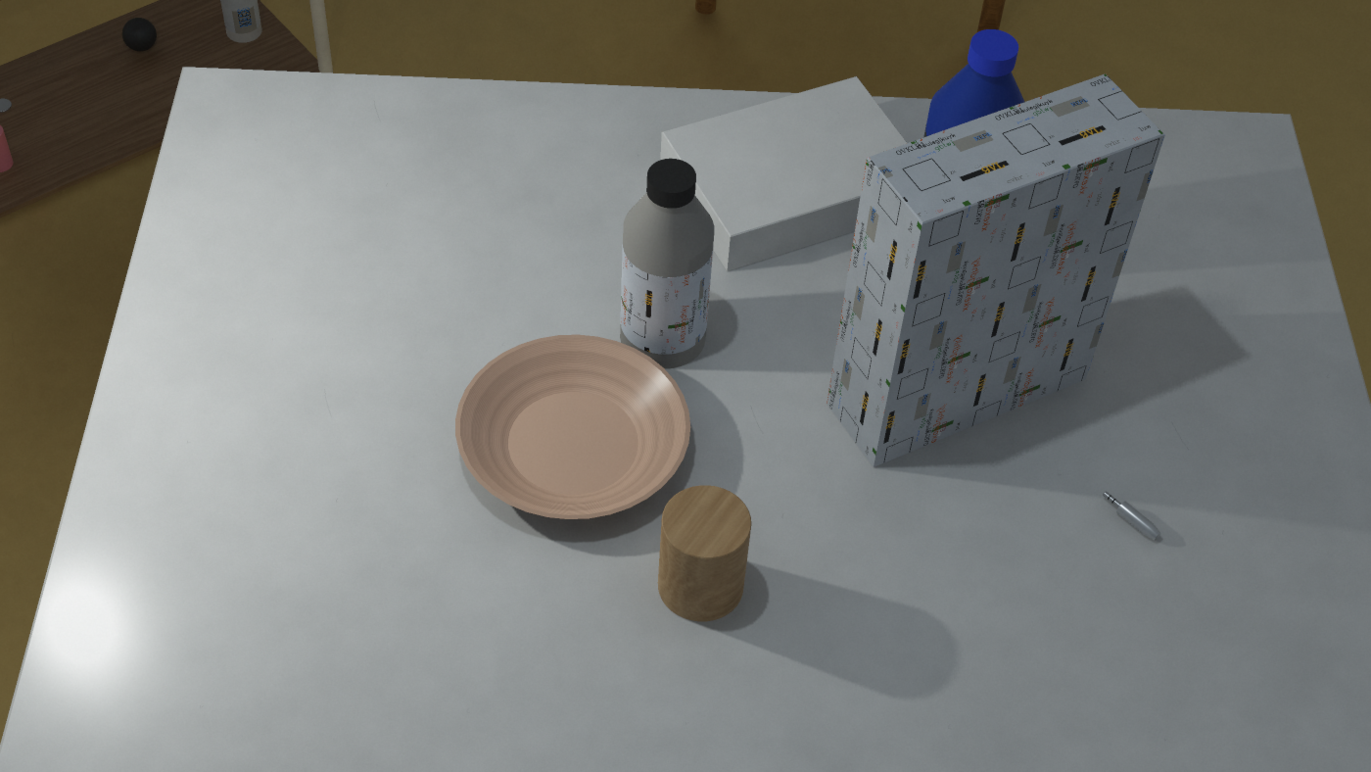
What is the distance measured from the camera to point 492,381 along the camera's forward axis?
1222 mm

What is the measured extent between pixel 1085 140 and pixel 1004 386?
192mm

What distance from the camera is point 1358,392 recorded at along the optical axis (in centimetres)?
127.4

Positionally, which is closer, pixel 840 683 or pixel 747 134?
pixel 840 683

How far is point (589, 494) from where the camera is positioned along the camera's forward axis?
1.186 m

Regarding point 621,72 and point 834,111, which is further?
point 621,72

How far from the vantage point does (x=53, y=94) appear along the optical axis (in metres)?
2.413

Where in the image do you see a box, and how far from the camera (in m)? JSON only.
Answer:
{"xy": [783, 168], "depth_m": 1.334}

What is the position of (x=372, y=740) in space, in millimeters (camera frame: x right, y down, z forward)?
(-176, 199, 1077)

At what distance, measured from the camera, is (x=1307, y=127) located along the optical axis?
2491 mm

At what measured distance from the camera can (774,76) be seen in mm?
2507

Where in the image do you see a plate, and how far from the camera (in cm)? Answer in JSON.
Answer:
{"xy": [572, 426], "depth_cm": 122.1}

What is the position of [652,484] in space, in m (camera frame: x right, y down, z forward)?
(-0.020, 0.060, 1.174)

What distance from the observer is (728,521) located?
110.2 centimetres

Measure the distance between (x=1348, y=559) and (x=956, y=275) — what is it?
1.049 feet

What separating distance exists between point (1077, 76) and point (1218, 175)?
1.168 metres

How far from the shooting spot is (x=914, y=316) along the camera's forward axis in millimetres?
1110

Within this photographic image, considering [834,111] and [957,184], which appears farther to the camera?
[834,111]

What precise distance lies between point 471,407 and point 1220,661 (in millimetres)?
482
